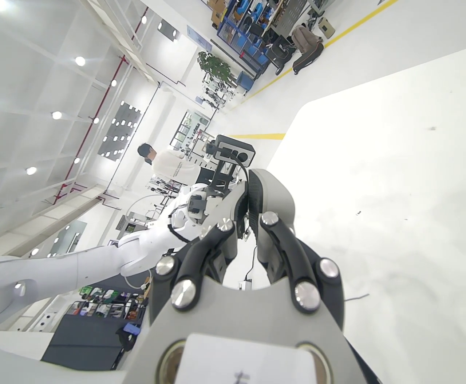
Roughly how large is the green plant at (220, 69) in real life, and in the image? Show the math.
Real size ~ 120.3 cm
Edges: (197, 57), (233, 77)
Size in the image = sqrt((233 - 197)**2 + (77 - 57)**2) = 41 px
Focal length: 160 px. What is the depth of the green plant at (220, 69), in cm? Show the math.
Depth = focal length * real size / size in the image = 160 * 120.3 / 41 = 469.5 cm
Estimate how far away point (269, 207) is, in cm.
9.9
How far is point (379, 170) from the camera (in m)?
0.35
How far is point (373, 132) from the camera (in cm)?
40.6
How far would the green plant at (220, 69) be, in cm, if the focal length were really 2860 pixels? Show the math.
Depth = focal length * real size / size in the image = 2860 * 120.3 / 41 = 8391.7 cm
